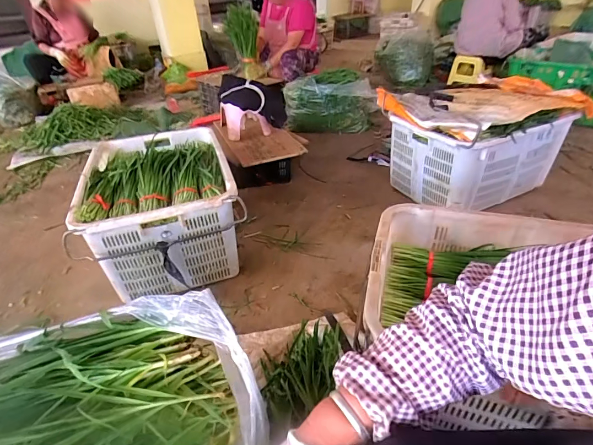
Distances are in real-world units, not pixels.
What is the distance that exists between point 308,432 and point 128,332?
35.2 centimetres

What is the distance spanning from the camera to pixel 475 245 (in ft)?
3.042

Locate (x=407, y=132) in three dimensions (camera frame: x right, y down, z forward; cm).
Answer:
(47.8, -38.8, 151.6)

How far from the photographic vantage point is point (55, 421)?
17.31 inches

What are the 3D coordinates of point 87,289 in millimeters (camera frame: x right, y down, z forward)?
(-724, 232, 1221)

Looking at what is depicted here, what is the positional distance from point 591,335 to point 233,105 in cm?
170.1

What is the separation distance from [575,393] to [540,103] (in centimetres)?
144.5

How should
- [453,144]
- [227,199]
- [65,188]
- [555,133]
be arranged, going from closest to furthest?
1. [227,199]
2. [453,144]
3. [555,133]
4. [65,188]

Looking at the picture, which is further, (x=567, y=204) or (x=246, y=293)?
(x=567, y=204)

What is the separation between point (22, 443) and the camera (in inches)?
16.51

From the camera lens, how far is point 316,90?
2.302 metres

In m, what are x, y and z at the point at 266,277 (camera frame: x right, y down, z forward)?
(-0.106, 0.196, 1.243)

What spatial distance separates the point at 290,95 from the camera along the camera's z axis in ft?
7.881

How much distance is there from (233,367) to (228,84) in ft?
5.602

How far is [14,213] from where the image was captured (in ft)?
5.829

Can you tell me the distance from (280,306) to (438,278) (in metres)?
0.492

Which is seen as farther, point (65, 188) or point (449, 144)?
point (65, 188)

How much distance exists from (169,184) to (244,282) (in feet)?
1.375

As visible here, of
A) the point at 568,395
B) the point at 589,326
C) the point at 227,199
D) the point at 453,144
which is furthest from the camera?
the point at 453,144

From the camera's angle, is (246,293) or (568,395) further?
(246,293)

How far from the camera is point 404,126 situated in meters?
1.515

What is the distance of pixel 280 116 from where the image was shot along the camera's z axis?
182.2cm

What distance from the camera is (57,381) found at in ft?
1.627
